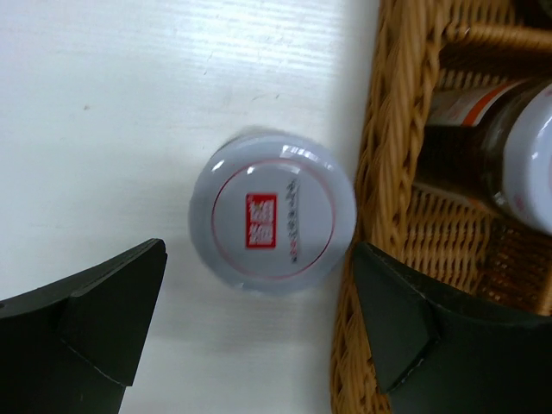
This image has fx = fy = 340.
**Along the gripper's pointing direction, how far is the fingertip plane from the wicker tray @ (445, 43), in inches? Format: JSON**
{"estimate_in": 2.9}

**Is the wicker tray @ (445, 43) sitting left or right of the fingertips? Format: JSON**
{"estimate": "right"}

